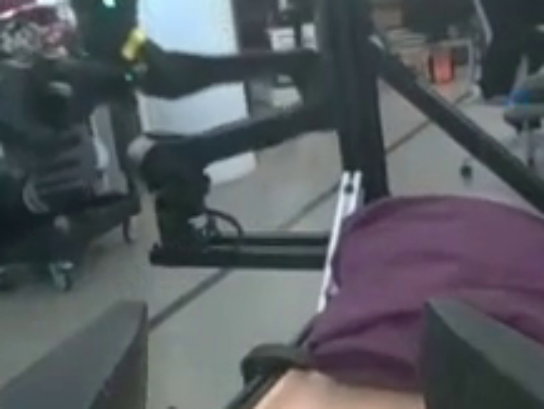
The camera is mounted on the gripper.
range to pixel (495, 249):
0.67 m
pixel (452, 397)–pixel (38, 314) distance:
3.27 m
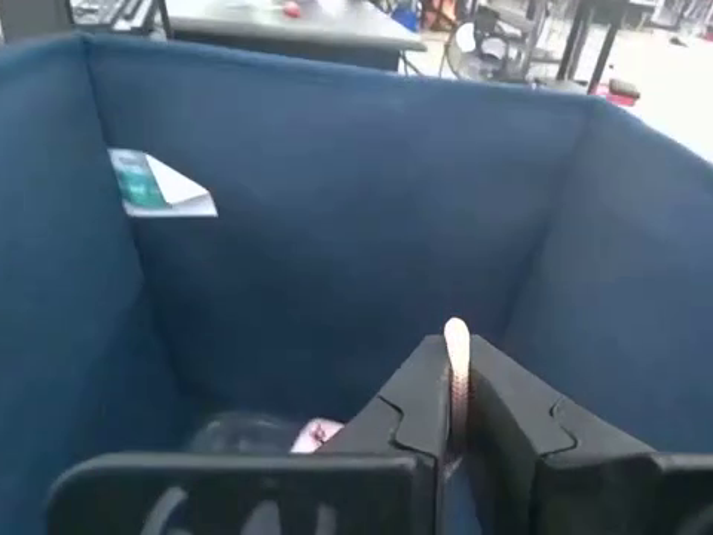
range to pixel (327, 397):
0.34 m
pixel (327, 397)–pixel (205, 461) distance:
0.31 m
